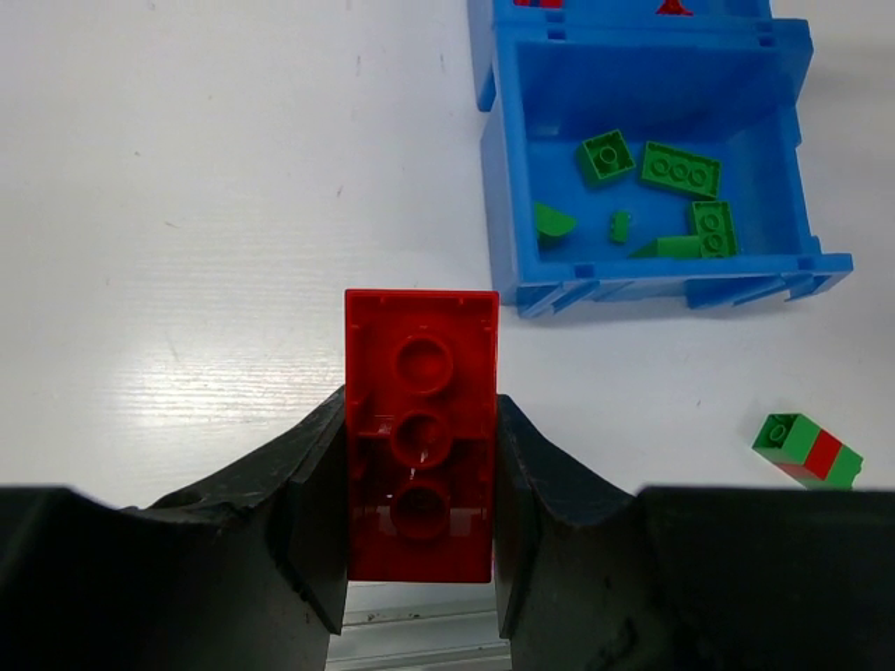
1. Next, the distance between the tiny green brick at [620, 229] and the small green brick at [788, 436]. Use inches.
The direct distance between the tiny green brick at [620, 229] and the small green brick at [788, 436] works out to 7.4 in.
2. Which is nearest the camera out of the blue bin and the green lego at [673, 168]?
Of the blue bin and the green lego at [673, 168], the lower depth value goes to the blue bin.
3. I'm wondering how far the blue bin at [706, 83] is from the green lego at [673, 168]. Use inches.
Straight-line distance, the green lego at [673, 168] to the blue bin at [706, 83]: 2.8 in.
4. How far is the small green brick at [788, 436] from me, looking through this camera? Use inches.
From the look of it, the small green brick at [788, 436] is 15.0 in from the camera.
